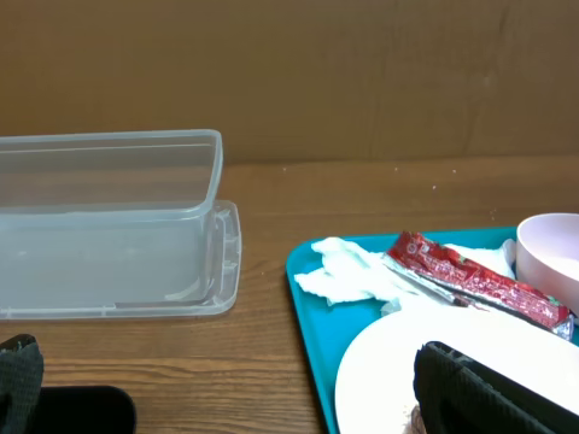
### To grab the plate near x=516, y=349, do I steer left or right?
Right.

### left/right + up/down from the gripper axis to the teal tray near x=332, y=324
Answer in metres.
Right: 0.081 m / down: 0.143 m.

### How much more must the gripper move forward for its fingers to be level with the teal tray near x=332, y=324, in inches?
6.8 in.

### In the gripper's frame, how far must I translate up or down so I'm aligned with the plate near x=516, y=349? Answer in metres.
Down: 0.127 m.

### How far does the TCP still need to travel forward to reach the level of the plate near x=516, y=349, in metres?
0.130 m.

